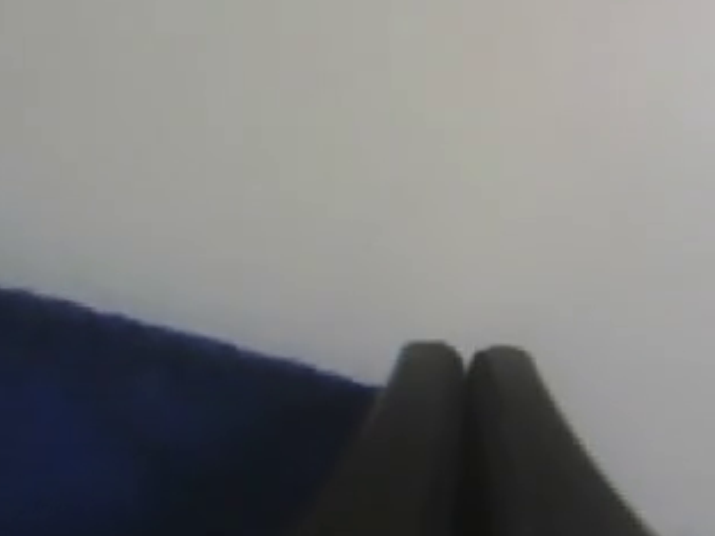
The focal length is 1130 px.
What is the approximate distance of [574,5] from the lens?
0.147m

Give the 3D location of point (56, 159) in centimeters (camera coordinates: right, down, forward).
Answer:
(-3.4, -1.3, 13.4)

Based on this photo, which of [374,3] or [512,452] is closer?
[512,452]

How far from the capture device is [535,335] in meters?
0.142

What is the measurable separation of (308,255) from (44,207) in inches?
1.20

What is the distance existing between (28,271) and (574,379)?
6.6 centimetres

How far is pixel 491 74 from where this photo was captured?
14.4 cm

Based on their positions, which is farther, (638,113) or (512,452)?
(638,113)

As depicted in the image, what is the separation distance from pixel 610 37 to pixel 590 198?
2.2 cm

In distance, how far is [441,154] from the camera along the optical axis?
14.2cm

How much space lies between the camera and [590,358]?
5.61 inches

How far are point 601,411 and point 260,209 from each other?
0.162ft

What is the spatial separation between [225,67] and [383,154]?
0.022 m

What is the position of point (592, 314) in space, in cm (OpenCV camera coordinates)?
(3.0, 0.6, 14.3)

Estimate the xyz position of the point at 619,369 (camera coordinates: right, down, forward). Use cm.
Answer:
(3.3, 1.3, 14.3)

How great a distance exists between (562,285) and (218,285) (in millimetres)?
43

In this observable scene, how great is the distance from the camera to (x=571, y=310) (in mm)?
143

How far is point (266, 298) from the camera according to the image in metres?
0.136

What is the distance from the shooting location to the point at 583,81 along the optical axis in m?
0.146

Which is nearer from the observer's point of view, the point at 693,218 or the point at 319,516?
the point at 319,516

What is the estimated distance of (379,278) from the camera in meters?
0.139
